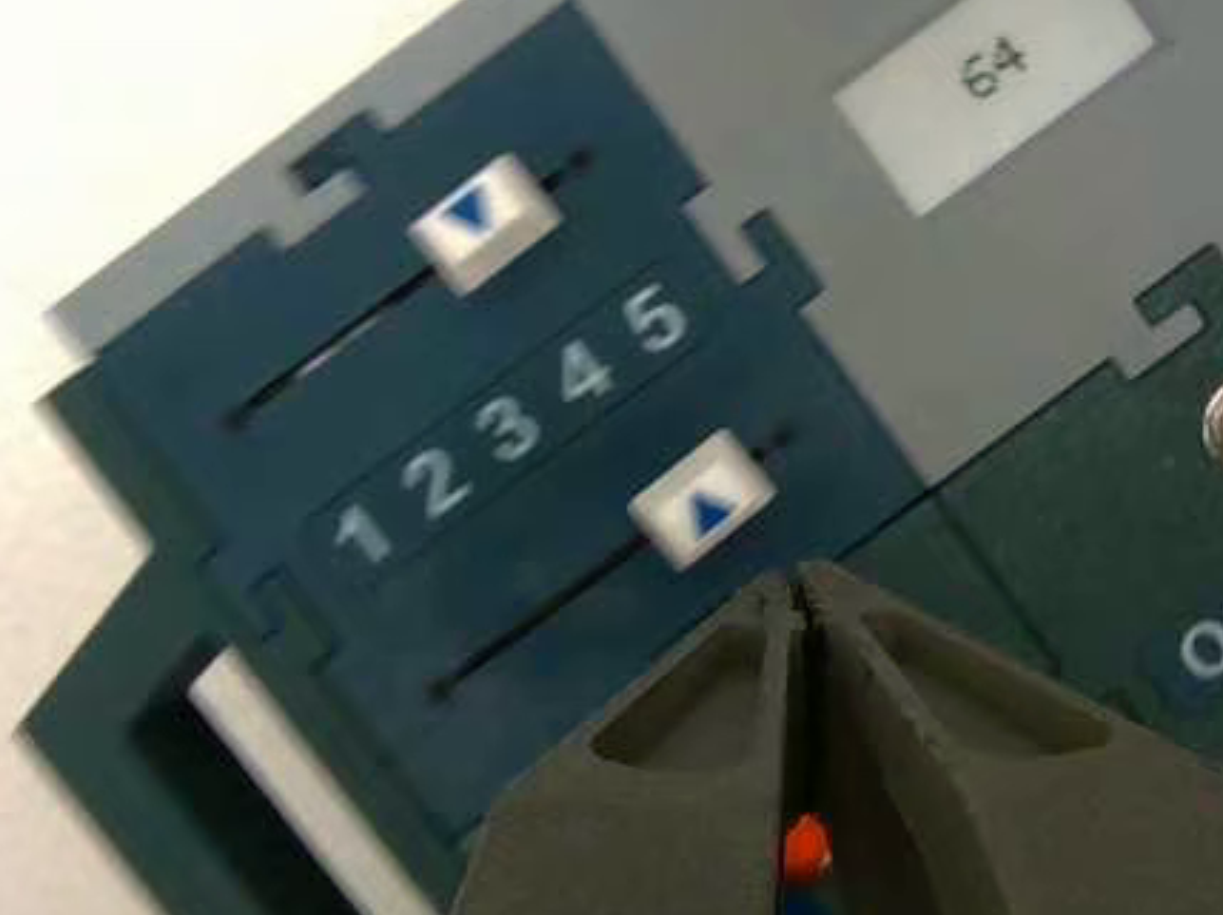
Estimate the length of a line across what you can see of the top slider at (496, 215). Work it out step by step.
Actual size ≈ 2.0 cm
Edge pixels: (433, 264), (537, 184)
Size in pixels = √((537 − 433)² + (264 − 184)²) = 131 px
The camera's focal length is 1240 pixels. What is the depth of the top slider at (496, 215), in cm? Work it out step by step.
Depth = focal length × actual size ÷ size in pixels = 1240 × 2.0 ÷ 131 = 18.9 cm
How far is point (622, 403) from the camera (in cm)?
20.6
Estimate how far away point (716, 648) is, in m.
0.111
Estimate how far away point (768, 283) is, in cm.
20.6
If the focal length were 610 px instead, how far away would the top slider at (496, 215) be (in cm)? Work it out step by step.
Depth = focal length × actual size ÷ size in pixels = 610 × 2.0 ÷ 131 = 9.3 cm
